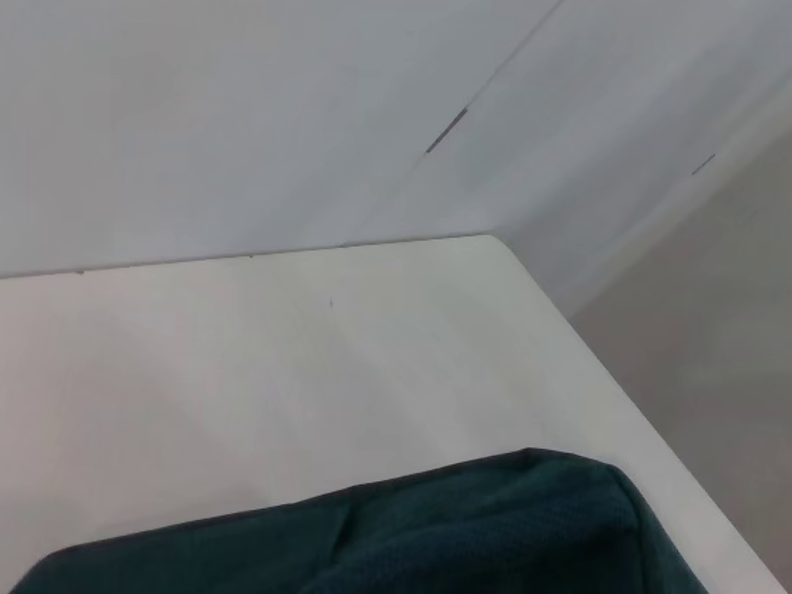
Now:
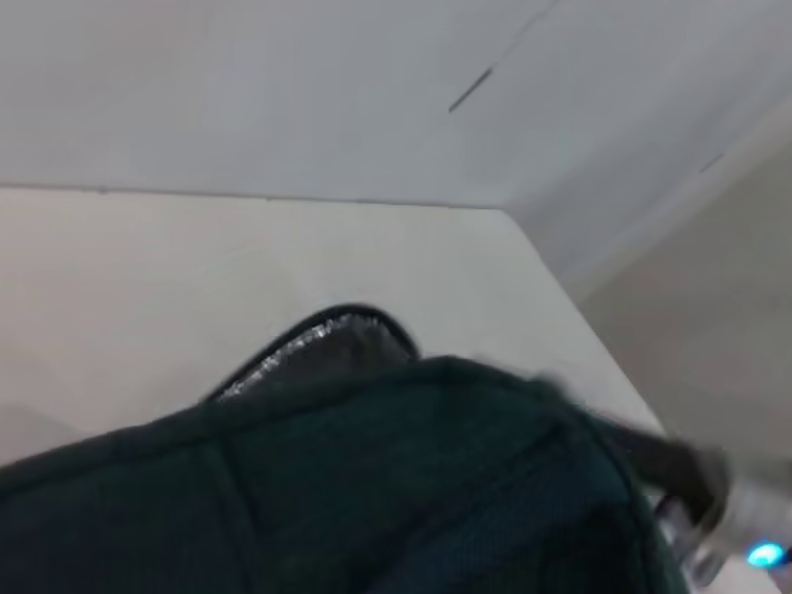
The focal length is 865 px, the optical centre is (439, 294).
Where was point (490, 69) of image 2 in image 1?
[462, 111]
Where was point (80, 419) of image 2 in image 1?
[64, 516]
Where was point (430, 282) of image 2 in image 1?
[420, 321]
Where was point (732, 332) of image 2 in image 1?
[737, 328]
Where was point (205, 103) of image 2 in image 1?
[173, 180]
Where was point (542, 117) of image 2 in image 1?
[521, 147]
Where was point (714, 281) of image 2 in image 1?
[715, 278]
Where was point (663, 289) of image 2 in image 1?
[664, 289]
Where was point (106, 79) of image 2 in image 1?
[68, 172]
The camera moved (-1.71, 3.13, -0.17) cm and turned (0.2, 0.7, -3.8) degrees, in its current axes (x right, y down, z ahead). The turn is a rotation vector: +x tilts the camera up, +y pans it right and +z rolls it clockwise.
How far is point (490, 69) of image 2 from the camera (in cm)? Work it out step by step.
Same point in image 1: (462, 111)
Lens distortion: small
With the camera's turn undone = (462, 111) rotated by (-0.2, -0.7, 3.8) degrees = (463, 116)
Shift in y = 116 - 69 = 47 px
Pixels from centre = 116 - 294 = -178 px
Depth = (focal length * move down - pixels from centre * move ahead) / shift = (865 * 3.13 - (-178) * (-0.17)) / 47 = (2707.45 - 30.26) / 47 = 2677.19 / 47 = 57.0 cm
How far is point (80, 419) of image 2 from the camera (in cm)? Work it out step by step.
Same point in image 1: (64, 516)
Lens distortion: small
With the camera's turn undone = (64, 516) rotated by (-0.2, -0.7, 3.8) degrees = (37, 495)
Shift in y = 495 - 419 = 76 px
Pixels from centre = 495 - 294 = 201 px
Depth = (focal length * move down - pixels from centre * move ahead) / shift = (865 * 3.13 - 201 * (-0.17)) / 76 = (2707.45 - (-34.17)) / 76 = 2741.62 / 76 = 36.1 cm
